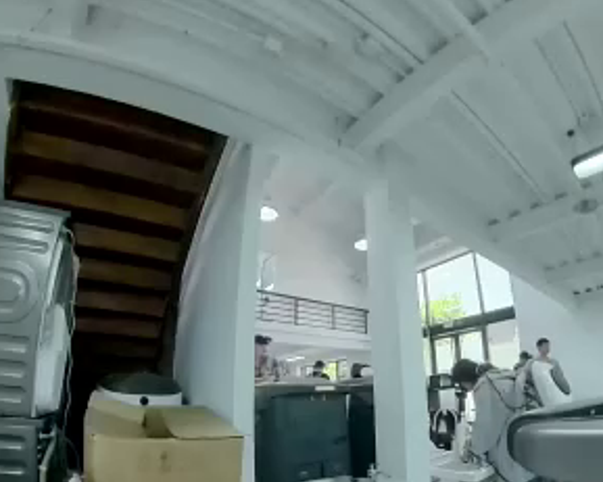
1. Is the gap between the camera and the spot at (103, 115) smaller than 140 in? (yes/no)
Yes
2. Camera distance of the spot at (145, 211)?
2086 mm
